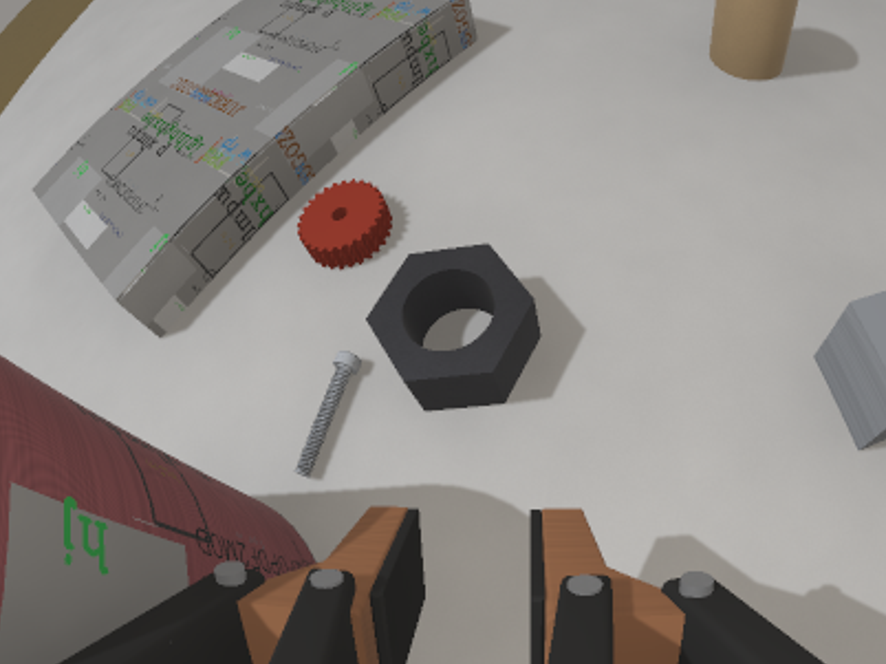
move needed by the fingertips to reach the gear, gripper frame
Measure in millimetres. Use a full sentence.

The fingertips will meet the gear after a gripper-frame move of 49mm to the left, 66mm up and 88mm forward.

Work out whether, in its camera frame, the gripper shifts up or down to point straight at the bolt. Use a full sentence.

As shown by the wrist cam, the gripper reaches the bolt in aim by moving up.

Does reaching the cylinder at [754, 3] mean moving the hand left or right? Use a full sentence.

To grasp the cylinder at [754, 3], the jaws have to slide right.

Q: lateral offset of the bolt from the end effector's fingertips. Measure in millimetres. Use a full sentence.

The left/right gap between the gripper fingers and the bolt measures 46mm to the left.

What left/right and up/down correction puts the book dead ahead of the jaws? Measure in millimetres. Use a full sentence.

Getting the TCP in line with the book takes 93mm to the left and 107mm up.

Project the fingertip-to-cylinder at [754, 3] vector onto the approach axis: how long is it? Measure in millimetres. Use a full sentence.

The gripper's remaining advance to be level with the cylinder at [754, 3] is 98mm.

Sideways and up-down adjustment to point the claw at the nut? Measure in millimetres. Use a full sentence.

Aligning the claw with the nut in the tool frame takes 13mm to the left and 44mm up.

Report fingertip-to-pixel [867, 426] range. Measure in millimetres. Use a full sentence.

The Euclidean distance from the gripper fingertips to pixel [867, 426] is 103mm.

